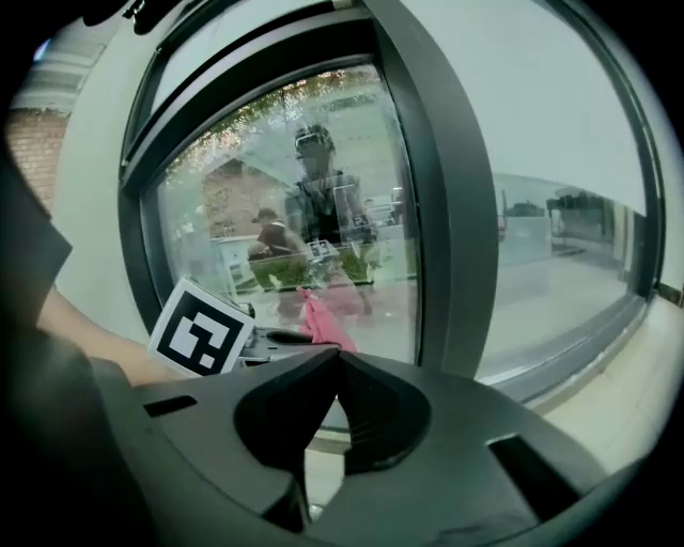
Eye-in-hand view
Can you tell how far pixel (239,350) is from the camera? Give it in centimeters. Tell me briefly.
Roughly 9.9 centimetres.
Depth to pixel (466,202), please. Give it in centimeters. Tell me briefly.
13.9 centimetres or so.
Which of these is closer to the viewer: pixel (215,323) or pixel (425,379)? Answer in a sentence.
The closer one is pixel (425,379).
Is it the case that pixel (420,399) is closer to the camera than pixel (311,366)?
yes
